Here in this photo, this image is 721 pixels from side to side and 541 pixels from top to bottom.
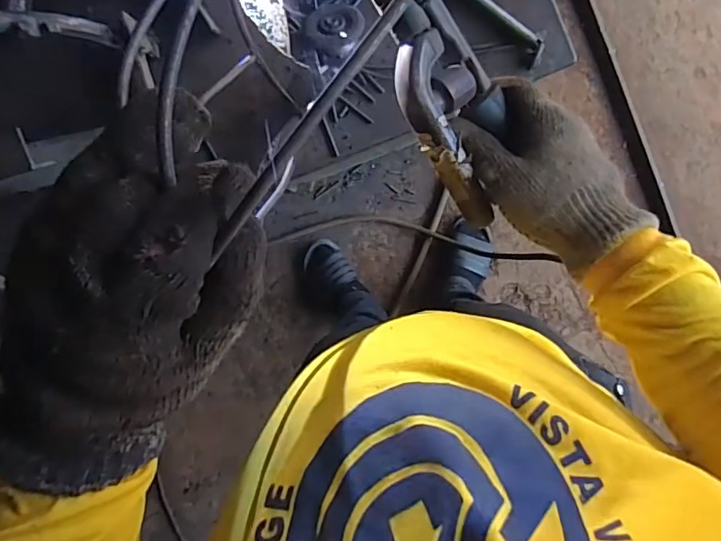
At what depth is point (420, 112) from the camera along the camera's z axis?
0.33 meters

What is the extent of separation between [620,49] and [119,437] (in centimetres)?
124.5

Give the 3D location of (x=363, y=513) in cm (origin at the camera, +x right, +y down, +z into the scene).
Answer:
(0.4, 10.6, 25.4)

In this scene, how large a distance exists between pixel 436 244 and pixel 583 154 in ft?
2.94

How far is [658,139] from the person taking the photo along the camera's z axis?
3.763 ft

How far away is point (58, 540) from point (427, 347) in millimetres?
190

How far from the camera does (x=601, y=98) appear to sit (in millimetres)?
1142

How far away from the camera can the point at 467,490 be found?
23.2 cm

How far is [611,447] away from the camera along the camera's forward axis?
0.845ft

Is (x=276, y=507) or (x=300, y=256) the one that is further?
(x=300, y=256)

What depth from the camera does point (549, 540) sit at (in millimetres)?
229

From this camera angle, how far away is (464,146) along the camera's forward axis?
1.101 ft

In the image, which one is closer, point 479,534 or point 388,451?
point 479,534

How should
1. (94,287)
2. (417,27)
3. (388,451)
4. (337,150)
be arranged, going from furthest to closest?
(337,150) > (417,27) > (388,451) > (94,287)

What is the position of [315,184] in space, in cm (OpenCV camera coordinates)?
(-9.9, -21.2, 125.3)

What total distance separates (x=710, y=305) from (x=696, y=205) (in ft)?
3.55

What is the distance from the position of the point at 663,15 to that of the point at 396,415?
1.30 metres

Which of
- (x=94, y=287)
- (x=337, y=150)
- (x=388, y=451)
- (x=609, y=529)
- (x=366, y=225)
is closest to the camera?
(x=94, y=287)

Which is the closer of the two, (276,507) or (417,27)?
(276,507)

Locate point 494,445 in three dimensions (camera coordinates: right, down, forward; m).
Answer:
(0.065, 0.080, 0.257)

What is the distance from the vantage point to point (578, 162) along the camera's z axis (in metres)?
0.32

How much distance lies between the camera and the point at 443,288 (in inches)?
47.90

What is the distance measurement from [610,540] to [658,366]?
129 mm
